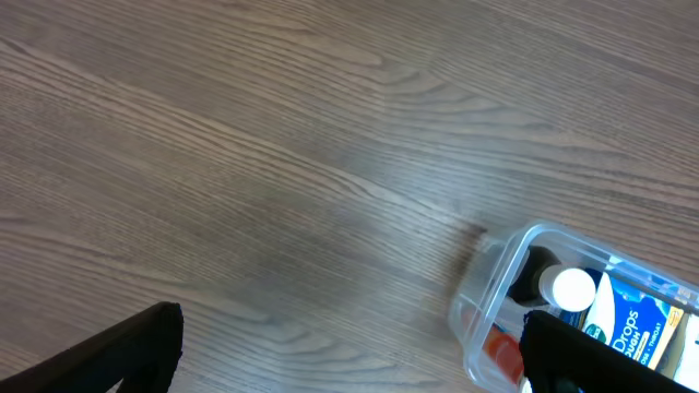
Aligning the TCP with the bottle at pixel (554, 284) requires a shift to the right.
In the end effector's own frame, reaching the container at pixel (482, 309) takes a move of 10.1 cm right, 12.3 cm down and 13.4 cm forward.
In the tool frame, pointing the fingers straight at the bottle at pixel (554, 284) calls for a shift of 13.9 cm right and 8.7 cm down.
